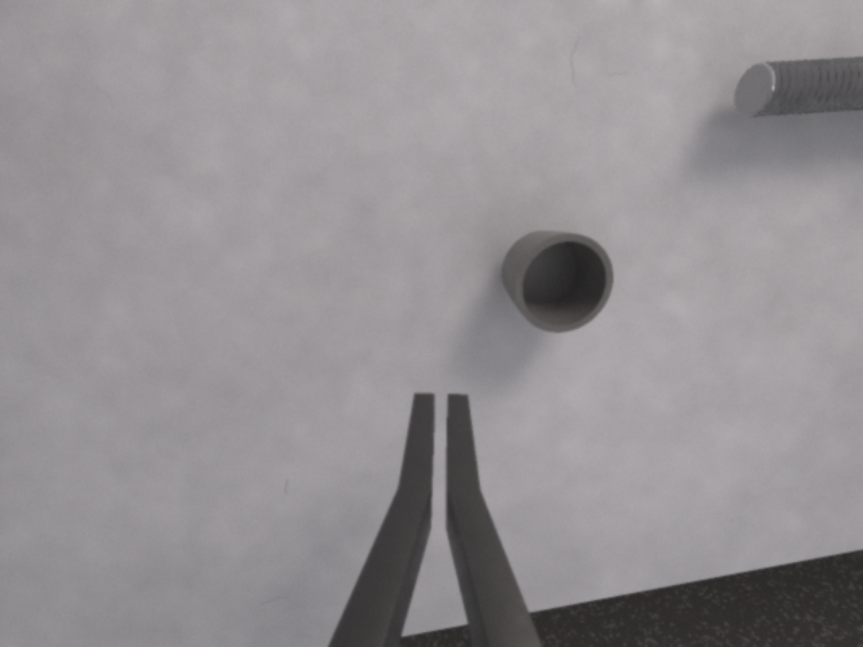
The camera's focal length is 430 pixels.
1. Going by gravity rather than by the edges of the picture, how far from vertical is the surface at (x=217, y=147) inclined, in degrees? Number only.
90
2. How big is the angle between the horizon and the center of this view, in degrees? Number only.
71
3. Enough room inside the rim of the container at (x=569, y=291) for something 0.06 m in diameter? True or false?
false
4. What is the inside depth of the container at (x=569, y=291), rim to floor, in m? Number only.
0.02
